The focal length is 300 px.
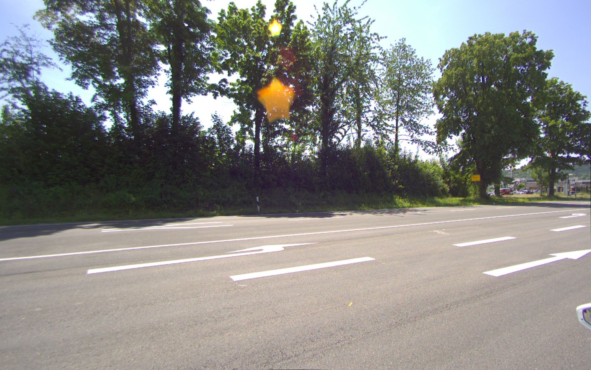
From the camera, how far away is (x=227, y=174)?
2071 centimetres

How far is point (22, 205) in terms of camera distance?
1370cm

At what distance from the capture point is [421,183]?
32679 mm

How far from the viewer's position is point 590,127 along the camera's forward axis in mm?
42767

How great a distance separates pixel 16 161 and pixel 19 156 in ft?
0.89

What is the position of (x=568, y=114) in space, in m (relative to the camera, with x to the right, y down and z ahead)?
(41.22, -10.68, 46.15)

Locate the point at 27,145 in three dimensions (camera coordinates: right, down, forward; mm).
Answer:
(-13686, -2048, 15356)

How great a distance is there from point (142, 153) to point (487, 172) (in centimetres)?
3532

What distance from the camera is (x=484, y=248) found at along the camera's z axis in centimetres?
728

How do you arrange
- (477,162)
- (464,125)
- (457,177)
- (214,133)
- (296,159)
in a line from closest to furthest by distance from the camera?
(214,133) → (296,159) → (477,162) → (464,125) → (457,177)

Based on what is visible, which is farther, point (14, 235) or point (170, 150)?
point (170, 150)

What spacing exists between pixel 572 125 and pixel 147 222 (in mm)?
54468

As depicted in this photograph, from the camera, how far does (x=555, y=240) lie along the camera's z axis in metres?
8.59

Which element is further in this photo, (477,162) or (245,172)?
(477,162)

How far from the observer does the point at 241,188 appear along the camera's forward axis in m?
20.3

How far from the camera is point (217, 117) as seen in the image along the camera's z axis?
68.8 feet

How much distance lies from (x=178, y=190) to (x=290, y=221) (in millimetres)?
9273

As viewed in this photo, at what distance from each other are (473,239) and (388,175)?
2157cm

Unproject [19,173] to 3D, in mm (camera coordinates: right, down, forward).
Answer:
(-13249, -643, 14447)

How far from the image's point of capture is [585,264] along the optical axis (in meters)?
5.96

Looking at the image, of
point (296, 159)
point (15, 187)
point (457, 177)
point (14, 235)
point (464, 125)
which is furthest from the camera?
point (457, 177)

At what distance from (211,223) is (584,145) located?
58.2 metres

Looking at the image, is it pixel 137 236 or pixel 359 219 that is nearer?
pixel 137 236
